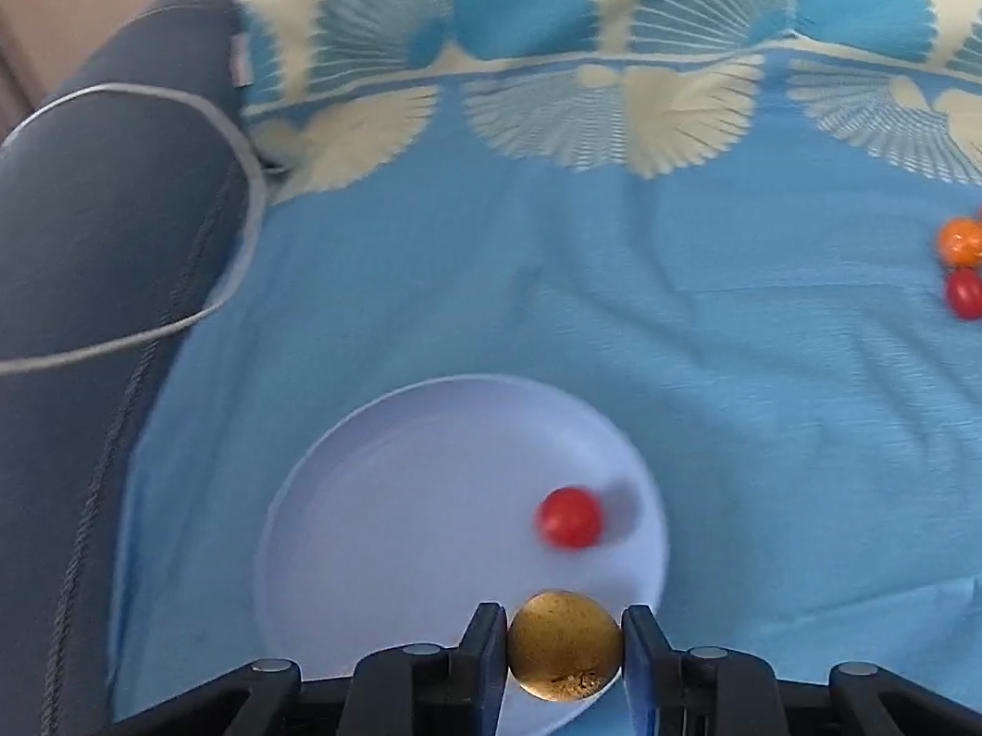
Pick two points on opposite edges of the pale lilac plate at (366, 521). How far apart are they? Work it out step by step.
Physical span ≈ 19.9 cm
Edge pixels: (257, 555), (649, 470)
Apparent span = √((649 - 257)² + (555 - 470)²) = 401 px
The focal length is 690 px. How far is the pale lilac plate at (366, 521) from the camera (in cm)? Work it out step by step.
Depth = focal length · physical span / apparent span = 690 · 19.9 / 401 = 34.2 cm
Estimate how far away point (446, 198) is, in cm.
47.9
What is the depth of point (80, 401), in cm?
32.4
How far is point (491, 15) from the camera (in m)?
0.502
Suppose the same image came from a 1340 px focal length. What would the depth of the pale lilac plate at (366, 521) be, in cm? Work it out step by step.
Depth = focal length · physical span / apparent span = 1340 · 19.9 / 401 = 66.5 cm
